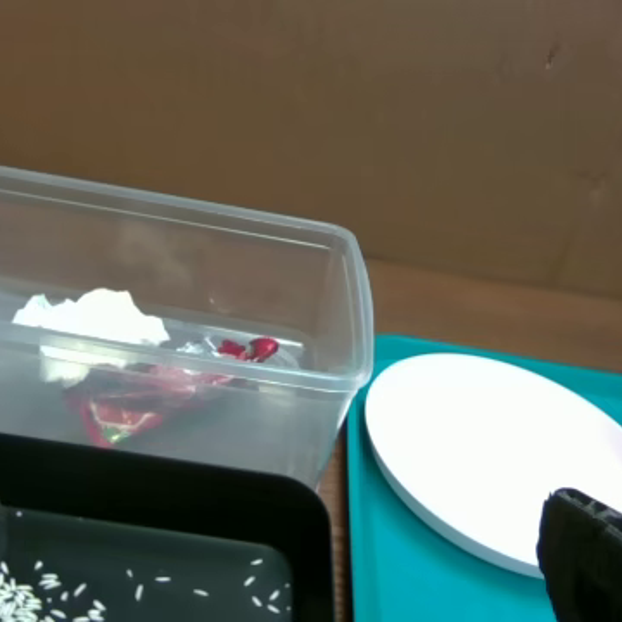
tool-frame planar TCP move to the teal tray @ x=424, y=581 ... Right by 7.5 centimeters, then down by 17.1 centimeters
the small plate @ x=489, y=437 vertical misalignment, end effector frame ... Down by 16.9 centimeters
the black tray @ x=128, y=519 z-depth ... 27.7 centimeters
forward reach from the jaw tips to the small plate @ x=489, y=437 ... 23.0 centimeters
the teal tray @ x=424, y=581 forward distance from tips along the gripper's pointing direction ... 12.1 centimeters
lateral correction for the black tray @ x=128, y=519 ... Left
